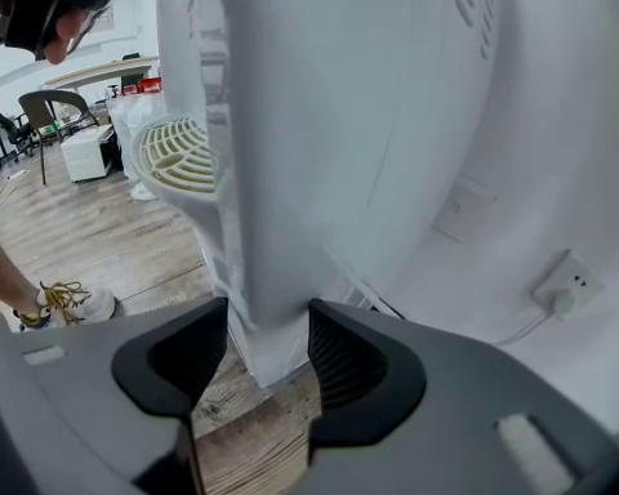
Prompt: Tell me whether the point at x=138, y=284 is closer to the camera than the point at x=107, y=166.
1: No
2: Yes
Response: 2

Prompt: Which is closer to the camera if you compare the point at x=152, y=237 and the point at x=404, y=306?
1: the point at x=152, y=237
2: the point at x=404, y=306
Response: 2

Prompt: Tell me the distance from the camera to the point at x=139, y=89.
1: 416 mm
2: 605 mm
3: 879 mm
4: 286 mm
Response: 1

Prompt: Tell me the distance from the viewpoint to the point at x=117, y=163.
1: 1561 mm
2: 3008 mm
3: 810 mm
Response: 3

Prompt: How far away does the point at x=123, y=97 sit from the point where this was shot?
1: 483 mm
2: 688 mm
3: 981 mm
Response: 1

